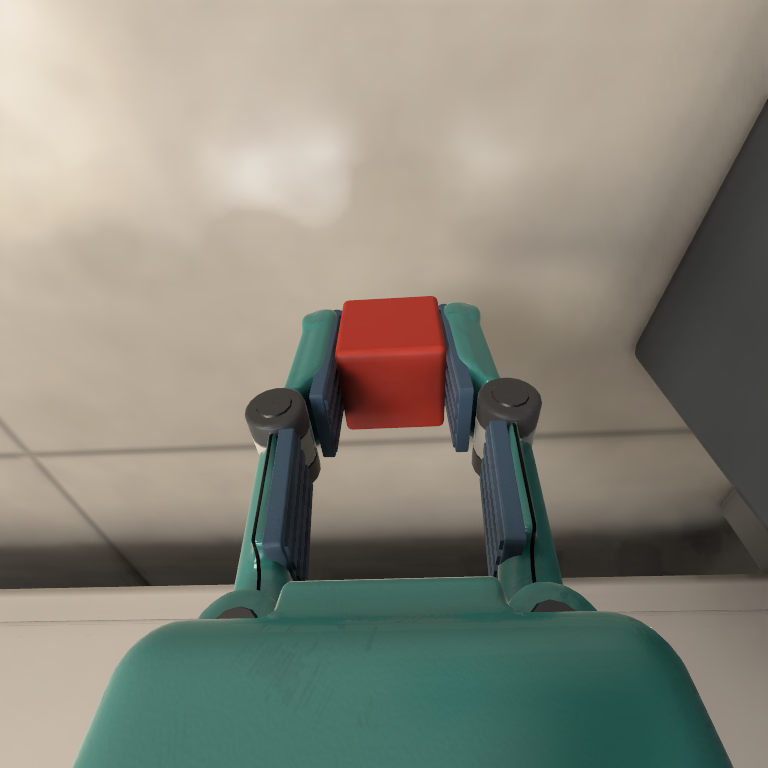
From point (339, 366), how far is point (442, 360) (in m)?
0.030

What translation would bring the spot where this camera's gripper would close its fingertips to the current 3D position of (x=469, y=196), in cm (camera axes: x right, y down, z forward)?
(3.6, -7.7, 5.3)

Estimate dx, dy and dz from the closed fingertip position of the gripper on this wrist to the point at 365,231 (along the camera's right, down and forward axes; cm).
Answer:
(-1.1, -6.5, 6.4)

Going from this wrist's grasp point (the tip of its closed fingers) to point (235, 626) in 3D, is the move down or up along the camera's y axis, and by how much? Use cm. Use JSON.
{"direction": "down", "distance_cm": 3.8}

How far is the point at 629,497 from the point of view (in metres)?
0.332

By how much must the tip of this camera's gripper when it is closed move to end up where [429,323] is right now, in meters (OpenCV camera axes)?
(0.011, -0.011, -0.008)

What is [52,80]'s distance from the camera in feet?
0.537

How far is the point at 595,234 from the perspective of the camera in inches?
7.87

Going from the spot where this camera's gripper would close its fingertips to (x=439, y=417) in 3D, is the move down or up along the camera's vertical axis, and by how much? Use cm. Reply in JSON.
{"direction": "down", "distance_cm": 1.8}

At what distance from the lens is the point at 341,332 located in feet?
0.420

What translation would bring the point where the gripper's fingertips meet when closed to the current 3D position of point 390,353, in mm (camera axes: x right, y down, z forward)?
(-1, -2, -17)

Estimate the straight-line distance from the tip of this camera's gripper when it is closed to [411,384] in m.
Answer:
0.013

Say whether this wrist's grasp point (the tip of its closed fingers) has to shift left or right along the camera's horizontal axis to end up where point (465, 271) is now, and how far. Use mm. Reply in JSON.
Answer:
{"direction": "right", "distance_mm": 38}

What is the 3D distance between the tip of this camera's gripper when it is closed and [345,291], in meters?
0.096

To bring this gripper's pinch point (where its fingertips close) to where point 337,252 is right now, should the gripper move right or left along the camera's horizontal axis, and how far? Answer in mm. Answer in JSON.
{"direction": "left", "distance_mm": 25}

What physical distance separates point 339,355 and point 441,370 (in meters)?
0.030

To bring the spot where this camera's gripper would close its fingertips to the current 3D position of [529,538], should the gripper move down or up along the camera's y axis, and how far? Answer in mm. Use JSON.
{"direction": "down", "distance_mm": 35}

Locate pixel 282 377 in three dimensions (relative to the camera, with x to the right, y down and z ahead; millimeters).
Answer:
(-62, -4, 258)

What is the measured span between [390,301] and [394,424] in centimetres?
4.1

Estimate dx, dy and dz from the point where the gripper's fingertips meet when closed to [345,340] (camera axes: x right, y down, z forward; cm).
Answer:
(-1.4, -0.6, -1.2)
